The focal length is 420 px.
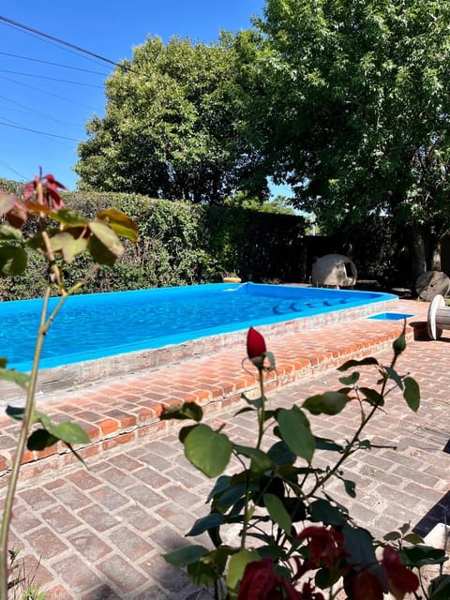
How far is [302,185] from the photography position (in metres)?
13.9

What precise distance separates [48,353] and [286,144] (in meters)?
10.2

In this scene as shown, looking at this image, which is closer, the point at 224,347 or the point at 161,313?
the point at 224,347

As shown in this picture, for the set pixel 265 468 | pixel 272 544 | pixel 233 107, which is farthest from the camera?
pixel 233 107

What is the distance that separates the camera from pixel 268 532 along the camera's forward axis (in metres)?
2.12

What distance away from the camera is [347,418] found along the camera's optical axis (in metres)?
3.66

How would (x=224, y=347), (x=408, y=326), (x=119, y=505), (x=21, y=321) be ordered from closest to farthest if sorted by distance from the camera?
(x=119, y=505) < (x=224, y=347) < (x=408, y=326) < (x=21, y=321)

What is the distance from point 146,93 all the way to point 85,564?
58.9 feet

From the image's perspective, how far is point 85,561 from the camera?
6.31ft

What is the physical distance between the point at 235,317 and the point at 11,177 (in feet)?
18.6

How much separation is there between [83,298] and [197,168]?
9.65m

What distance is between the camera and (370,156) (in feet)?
33.0

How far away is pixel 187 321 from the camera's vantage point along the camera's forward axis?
840 centimetres

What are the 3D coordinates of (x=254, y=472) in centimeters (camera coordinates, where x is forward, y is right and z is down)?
(77, 5, 31)

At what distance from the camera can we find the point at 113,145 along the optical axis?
750 inches

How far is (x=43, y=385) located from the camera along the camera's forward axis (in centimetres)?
371

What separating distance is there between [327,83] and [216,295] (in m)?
5.92

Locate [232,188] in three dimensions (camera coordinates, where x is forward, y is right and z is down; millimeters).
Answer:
(19484, 367, -5120)

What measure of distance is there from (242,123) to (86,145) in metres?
11.4

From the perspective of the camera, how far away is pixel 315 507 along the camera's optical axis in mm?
867

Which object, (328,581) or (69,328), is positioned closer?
(328,581)

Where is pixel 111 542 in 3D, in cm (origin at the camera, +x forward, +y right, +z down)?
(206, -55, 118)

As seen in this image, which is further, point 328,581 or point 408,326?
point 408,326
